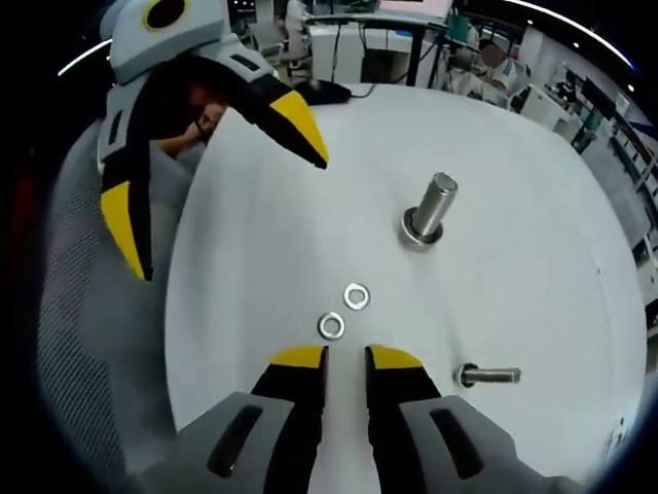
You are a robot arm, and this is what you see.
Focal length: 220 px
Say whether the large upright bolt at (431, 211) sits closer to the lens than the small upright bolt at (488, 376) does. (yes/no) No.
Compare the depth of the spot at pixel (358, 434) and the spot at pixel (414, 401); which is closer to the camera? The spot at pixel (414, 401).
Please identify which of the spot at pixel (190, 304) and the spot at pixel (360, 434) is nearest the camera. The spot at pixel (360, 434).
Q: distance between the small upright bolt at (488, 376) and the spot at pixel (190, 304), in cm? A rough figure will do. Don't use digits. Twenty-two centimetres.
